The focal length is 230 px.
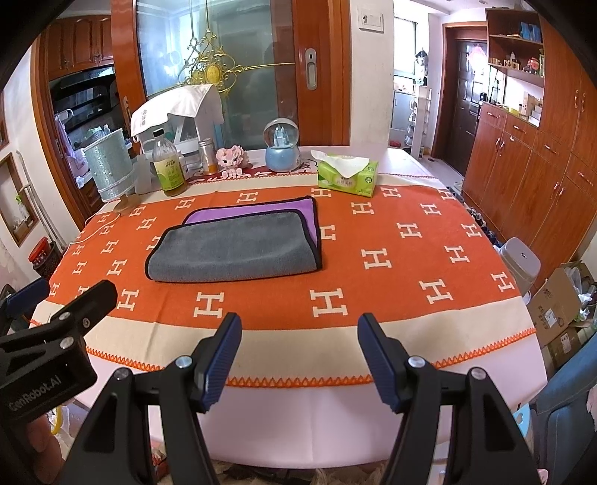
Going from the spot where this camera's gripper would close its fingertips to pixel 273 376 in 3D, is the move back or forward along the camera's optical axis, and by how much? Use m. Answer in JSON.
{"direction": "forward", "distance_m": 0.111}

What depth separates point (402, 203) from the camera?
1.582 feet

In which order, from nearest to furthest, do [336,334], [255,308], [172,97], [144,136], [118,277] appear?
[336,334], [255,308], [118,277], [172,97], [144,136]

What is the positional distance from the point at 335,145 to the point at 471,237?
60.1cm

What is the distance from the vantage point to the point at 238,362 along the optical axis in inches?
10.00

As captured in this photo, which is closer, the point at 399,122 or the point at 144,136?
the point at 144,136

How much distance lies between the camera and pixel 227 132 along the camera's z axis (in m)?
0.780

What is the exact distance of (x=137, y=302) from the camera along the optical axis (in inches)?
12.42

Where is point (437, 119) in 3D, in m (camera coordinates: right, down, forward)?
(1.913, -1.887, 2.299)

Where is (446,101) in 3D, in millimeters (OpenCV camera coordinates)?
(2004, -2115, 2073)

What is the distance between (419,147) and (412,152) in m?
0.129

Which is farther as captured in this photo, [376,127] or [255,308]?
[376,127]

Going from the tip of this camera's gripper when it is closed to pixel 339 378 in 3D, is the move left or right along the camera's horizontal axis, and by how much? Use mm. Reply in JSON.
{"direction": "right", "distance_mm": 46}

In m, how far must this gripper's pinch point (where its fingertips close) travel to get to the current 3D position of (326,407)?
0.158

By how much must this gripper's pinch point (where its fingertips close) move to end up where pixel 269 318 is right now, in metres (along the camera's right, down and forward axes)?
(-0.040, 0.046, 0.168)

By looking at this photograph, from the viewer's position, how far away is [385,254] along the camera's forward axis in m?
0.370

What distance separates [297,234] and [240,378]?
24.7 centimetres

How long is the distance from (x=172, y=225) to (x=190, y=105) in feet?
1.269

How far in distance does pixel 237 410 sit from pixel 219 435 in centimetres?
4.1

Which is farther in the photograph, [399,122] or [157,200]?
[399,122]

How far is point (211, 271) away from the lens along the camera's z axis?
33.9 cm

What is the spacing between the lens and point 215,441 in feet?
0.595

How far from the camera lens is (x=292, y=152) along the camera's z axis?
1.903 ft

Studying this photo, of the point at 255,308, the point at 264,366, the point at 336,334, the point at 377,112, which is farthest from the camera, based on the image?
the point at 377,112

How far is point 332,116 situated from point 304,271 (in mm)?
655

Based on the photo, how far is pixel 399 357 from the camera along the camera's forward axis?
80mm

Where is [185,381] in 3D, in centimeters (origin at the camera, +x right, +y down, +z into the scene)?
(-4.0, 4.5, 6.5)
